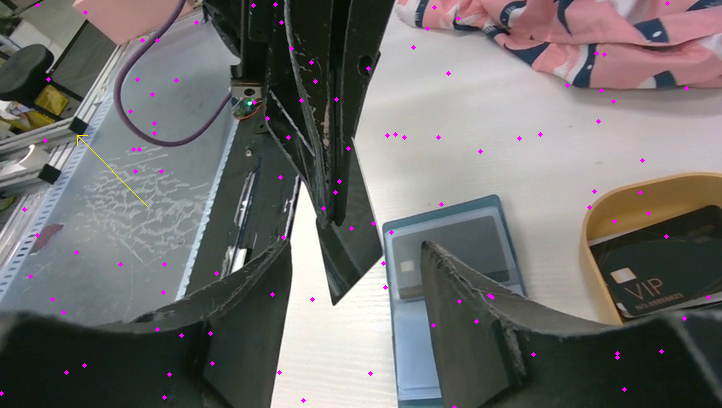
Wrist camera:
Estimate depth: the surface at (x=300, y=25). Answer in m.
0.15 meters
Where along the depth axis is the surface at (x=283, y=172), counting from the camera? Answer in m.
0.43 meters
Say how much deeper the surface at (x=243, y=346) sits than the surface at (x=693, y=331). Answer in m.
0.05 meters
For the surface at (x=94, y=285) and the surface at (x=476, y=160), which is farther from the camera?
The surface at (x=94, y=285)
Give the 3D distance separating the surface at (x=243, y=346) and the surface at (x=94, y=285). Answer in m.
0.48 meters
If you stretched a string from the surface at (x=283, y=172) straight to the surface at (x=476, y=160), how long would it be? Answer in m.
0.21 meters
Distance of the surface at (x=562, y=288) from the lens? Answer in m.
0.26 meters
